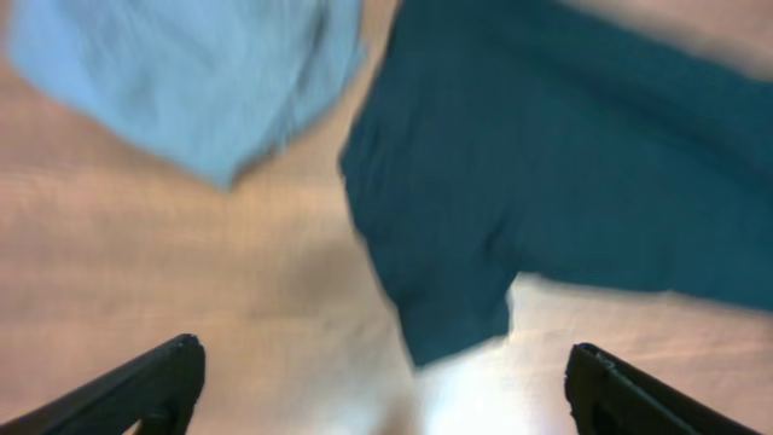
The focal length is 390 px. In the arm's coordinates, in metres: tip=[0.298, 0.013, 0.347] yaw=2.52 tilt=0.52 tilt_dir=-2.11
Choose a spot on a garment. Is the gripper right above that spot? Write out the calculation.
Garment: at (205, 76)
Where the gripper would land: (399, 267)
Gap right in the picture ≈ -0.181 m
Gap up in the picture ≈ 0.178 m
Picture right, in the arm's axes = (cos(yaw), sin(yaw)) = (cos(2.52), sin(2.52)) = (-0.813, 0.582)
Picture up, in the arm's axes = (-sin(yaw), cos(yaw)) = (-0.582, -0.813)
Move = gap right × picture right + gap up × picture up = -0.181 × (-0.813, 0.582) + 0.178 × (-0.582, -0.813) = (0.044, -0.250) m
Goal = tip + move = (0.298, 0.013) + (0.044, -0.250) = (0.342, -0.237) m
Distance to move = √(0.044² + (-0.250)²) = 0.254 m
Lined up (within 0.02 m)? 0.254 ≥ 0.02, so no
